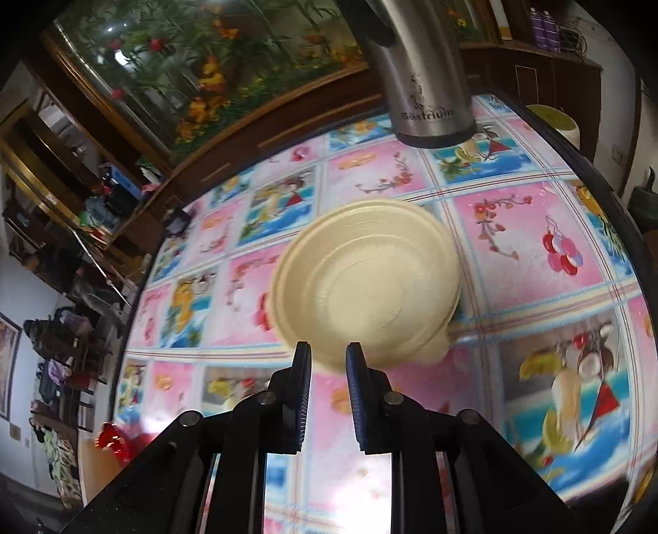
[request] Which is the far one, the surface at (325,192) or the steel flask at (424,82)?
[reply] the surface at (325,192)
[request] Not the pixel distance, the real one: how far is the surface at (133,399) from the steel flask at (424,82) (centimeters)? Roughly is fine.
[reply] 63 cm
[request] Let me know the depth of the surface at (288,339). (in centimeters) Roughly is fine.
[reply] 18 cm
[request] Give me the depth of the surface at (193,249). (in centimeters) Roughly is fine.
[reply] 42 cm
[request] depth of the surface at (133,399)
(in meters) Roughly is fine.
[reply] 0.31 m
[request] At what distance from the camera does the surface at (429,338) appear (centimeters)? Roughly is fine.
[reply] 13 cm
